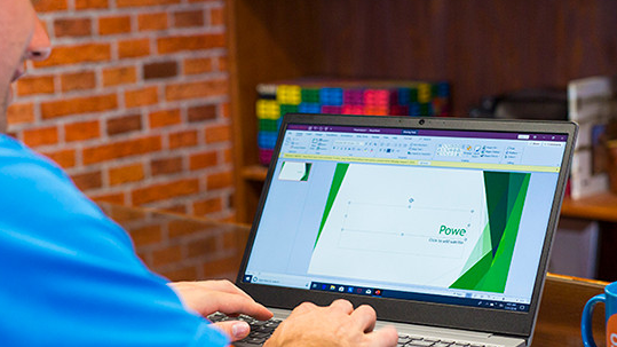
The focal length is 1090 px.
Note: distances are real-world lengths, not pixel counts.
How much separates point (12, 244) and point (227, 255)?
996mm

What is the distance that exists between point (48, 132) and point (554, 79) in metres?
1.45

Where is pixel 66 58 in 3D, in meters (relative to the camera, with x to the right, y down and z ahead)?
(-0.67, -0.32, 3.04)

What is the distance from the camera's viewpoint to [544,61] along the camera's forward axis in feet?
10.4

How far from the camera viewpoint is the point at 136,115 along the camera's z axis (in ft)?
10.6

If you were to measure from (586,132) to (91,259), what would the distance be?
7.47 feet

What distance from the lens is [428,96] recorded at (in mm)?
3265

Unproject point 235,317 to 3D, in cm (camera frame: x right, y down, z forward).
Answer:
(-9, 17, 130)

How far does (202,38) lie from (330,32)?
472mm

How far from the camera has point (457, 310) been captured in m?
1.23

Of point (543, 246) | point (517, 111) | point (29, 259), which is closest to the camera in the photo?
point (29, 259)

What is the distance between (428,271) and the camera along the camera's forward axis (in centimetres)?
126

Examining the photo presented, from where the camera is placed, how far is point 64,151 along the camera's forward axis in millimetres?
3075

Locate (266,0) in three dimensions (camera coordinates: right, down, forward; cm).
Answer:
(-13, -55, 348)

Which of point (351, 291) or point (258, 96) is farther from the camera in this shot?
point (258, 96)

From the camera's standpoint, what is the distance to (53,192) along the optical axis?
0.73m

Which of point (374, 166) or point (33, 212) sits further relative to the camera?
point (374, 166)

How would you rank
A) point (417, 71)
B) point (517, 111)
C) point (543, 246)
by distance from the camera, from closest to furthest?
point (543, 246), point (517, 111), point (417, 71)

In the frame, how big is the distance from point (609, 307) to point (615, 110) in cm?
187

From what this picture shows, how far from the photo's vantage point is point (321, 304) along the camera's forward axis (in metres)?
1.30

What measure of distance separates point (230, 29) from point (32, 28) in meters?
2.56

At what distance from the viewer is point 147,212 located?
2023 millimetres

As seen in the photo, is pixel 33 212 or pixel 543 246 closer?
pixel 33 212
